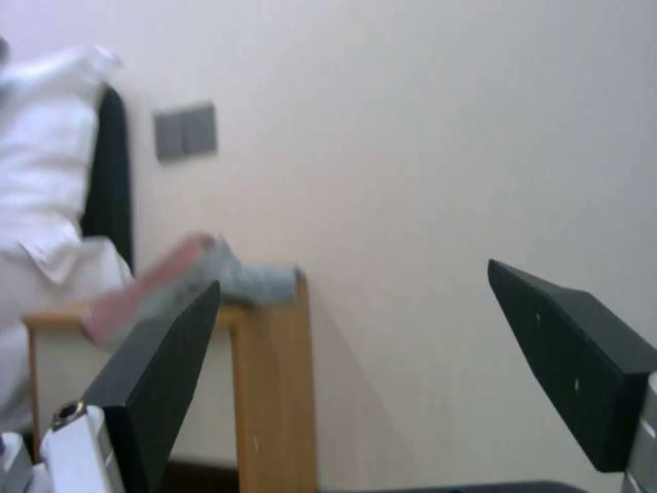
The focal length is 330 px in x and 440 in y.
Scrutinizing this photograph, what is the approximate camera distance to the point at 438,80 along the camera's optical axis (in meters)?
0.691

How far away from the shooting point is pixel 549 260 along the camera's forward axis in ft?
2.146

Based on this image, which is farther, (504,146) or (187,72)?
(187,72)

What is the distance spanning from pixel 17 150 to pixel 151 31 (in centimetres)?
36.8

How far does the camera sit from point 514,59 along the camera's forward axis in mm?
655

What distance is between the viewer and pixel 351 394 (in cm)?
76.3

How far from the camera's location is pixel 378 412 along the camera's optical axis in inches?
29.49

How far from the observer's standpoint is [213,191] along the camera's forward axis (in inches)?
32.53

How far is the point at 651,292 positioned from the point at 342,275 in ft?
1.942

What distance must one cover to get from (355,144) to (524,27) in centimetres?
37.3

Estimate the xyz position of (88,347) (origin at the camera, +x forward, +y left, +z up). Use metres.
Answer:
(0.513, 0.374, -0.115)

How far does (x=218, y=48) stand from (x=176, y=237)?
37.2cm

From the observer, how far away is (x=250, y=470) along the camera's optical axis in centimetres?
47.8

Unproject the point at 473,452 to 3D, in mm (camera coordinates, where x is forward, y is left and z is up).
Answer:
(702, -307, -324)

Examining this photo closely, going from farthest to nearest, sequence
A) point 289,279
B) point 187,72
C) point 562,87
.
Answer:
point 187,72 → point 562,87 → point 289,279

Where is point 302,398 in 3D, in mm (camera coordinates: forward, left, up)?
(702, 56, -236)

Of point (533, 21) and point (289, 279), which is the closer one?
point (289, 279)

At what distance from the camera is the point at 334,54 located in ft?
2.433

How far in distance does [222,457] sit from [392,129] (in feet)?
1.852

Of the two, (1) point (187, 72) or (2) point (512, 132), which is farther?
(1) point (187, 72)

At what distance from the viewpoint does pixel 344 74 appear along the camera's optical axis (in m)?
0.738

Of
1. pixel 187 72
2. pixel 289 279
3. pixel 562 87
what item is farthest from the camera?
pixel 187 72

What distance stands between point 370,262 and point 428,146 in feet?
0.733
